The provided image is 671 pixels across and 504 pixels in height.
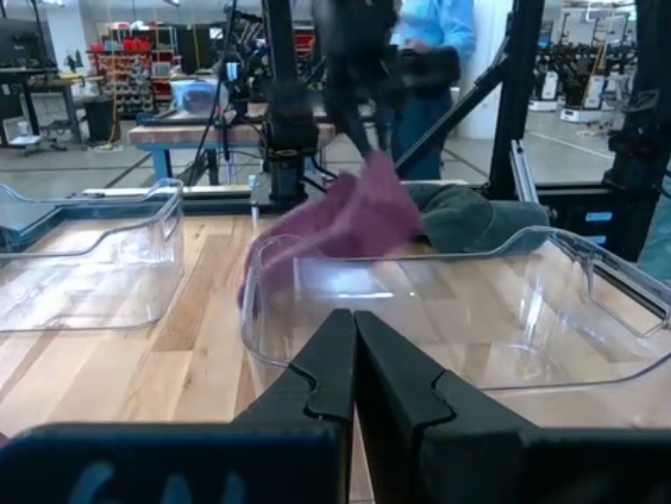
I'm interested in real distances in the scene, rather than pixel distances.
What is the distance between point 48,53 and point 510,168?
4.441m

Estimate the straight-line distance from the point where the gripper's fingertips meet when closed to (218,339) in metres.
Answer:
0.332

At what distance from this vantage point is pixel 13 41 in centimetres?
372.1

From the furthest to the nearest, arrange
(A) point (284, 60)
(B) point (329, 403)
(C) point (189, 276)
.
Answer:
(A) point (284, 60) > (C) point (189, 276) > (B) point (329, 403)

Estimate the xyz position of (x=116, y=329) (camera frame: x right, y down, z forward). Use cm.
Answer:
(-21.2, 7.5, 42.8)

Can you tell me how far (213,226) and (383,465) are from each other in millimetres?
645

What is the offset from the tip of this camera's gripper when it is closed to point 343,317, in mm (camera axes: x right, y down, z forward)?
(-5, -6, -10)

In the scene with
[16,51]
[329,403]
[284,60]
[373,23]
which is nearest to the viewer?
[329,403]

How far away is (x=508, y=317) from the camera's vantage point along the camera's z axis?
46.2 centimetres

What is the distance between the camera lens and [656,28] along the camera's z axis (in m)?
0.697

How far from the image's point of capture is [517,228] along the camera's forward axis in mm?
639

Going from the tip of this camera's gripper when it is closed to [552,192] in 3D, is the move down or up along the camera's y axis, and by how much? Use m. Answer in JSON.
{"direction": "up", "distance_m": 0.120}

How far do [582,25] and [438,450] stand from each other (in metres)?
4.933

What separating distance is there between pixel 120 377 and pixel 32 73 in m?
4.511

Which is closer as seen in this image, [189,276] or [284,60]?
[189,276]

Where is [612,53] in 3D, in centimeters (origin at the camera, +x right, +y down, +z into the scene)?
(242.6, -173.1, 402.6)

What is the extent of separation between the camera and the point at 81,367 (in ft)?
1.227

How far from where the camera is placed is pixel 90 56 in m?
3.884

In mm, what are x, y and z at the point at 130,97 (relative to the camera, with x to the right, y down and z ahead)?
(-1818, -1370, 3943)

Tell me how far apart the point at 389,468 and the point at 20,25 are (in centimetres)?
493.1

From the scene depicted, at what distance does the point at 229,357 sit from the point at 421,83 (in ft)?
1.038

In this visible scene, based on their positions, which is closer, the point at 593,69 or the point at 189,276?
the point at 189,276

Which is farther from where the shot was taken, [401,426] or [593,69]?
[593,69]

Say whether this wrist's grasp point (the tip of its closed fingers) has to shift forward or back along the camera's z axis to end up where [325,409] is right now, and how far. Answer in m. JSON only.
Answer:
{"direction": "back", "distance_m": 0.049}

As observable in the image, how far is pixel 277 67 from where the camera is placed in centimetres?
67.9

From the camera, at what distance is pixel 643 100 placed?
0.742m

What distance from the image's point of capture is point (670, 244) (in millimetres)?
794
